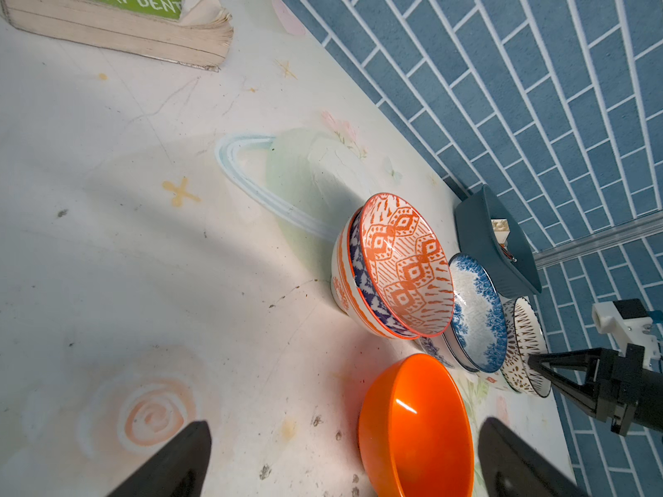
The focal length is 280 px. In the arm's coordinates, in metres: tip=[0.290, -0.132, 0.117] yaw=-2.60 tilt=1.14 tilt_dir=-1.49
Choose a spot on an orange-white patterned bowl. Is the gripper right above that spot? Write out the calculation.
Orange-white patterned bowl: at (402, 251)
Spot straight below the gripper: (217, 422)
Offset right in the picture ~ 0.136 m
Offset up in the picture ~ 0.142 m
Picture right, in the arm's axes = (cos(yaw), sin(yaw)) = (cos(-2.60), sin(-2.60)) = (-0.857, -0.516)
Picture up, in the arm's axes = (-sin(yaw), cos(yaw)) = (0.516, -0.857)
Move = offset right * picture right + offset up * picture up = 0.136 * (-0.857, -0.516) + 0.142 * (0.516, -0.857) = (-0.043, -0.192) m
Target = tip + move = (0.290, -0.132) + (-0.043, -0.192) = (0.247, -0.324) m
Distance to move = sqrt((-0.043)**2 + (-0.192)**2) = 0.197 m
Lined up (within 0.02 m)? 0.197 >= 0.02, so no
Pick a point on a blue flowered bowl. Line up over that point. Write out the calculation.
Blue flowered bowl: at (477, 322)
Spot straight below the gripper: (217, 422)
Offset right in the picture ~ 0.256 m
Offset up in the picture ~ 0.096 m
Picture right, in the arm's axes = (cos(yaw), sin(yaw)) = (cos(-2.60), sin(-2.60)) = (-0.857, -0.516)
Picture up, in the arm's axes = (-sin(yaw), cos(yaw)) = (0.516, -0.857)
Move = offset right * picture right + offset up * picture up = 0.256 * (-0.857, -0.516) + 0.096 * (0.516, -0.857) = (-0.170, -0.214) m
Target = tip + move = (0.290, -0.132) + (-0.170, -0.214) = (0.120, -0.346) m
Distance to move = sqrt((-0.170)**2 + (-0.214)**2) = 0.273 m
Lined up before moving (within 0.02 m)? 0.273 >= 0.02, so no
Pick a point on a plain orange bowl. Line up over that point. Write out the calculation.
Plain orange bowl: at (414, 428)
Spot straight below the gripper: (217, 422)
Offset right in the picture ~ 0.174 m
Offset up in the picture ~ -0.006 m
Picture right, in the arm's axes = (cos(yaw), sin(yaw)) = (cos(-2.60), sin(-2.60)) = (-0.857, -0.516)
Picture up, in the arm's axes = (-sin(yaw), cos(yaw)) = (0.516, -0.857)
Move = offset right * picture right + offset up * picture up = 0.174 * (-0.857, -0.516) + (-0.006) * (0.516, -0.857) = (-0.152, -0.085) m
Target = tip + move = (0.290, -0.132) + (-0.152, -0.085) = (0.138, -0.217) m
Distance to move = sqrt((-0.152)**2 + (-0.085)**2) = 0.174 m
Lined up before moving (within 0.02 m)? 0.174 >= 0.02, so no
